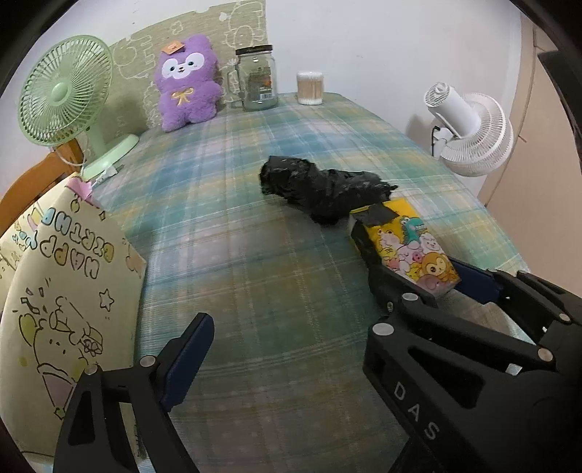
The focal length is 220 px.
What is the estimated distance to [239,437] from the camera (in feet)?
0.28

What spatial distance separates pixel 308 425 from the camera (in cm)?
9.0

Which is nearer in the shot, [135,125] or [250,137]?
[250,137]

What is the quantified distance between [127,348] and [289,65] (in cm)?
59.5

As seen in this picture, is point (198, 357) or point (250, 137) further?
point (250, 137)

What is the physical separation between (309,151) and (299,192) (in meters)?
0.12

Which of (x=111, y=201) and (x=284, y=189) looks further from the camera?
(x=111, y=201)

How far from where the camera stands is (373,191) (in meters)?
0.15

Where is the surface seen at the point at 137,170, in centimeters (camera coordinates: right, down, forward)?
(-24.3, -13.1, 26.9)

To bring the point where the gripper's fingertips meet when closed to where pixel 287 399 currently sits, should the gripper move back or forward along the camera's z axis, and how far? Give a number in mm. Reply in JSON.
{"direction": "back", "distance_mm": 31}

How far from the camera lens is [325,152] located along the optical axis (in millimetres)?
243

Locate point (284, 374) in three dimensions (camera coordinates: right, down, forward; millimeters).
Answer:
(-5, 64, 108)

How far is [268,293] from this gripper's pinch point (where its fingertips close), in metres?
0.02

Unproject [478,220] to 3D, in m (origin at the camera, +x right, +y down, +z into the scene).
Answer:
(0.190, -0.035, 0.170)

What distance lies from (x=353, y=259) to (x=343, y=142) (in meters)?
0.19

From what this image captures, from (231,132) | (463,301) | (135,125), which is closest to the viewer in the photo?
(463,301)

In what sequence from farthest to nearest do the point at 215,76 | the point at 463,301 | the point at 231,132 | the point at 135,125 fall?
the point at 135,125, the point at 215,76, the point at 231,132, the point at 463,301

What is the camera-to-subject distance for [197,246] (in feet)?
0.54

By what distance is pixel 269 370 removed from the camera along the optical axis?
11.0cm

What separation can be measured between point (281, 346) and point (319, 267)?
0.189 ft

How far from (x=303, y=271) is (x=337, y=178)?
7.5 cm

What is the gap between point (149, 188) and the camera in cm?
23.0

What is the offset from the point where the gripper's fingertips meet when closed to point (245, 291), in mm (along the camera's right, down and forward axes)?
(-31, -11, 10)

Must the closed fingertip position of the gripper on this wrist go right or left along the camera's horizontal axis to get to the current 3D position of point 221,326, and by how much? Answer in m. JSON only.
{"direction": "left", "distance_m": 0.044}

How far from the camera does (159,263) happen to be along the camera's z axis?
157 mm

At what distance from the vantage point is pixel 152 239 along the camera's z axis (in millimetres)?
174

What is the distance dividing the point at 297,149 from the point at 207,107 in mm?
266
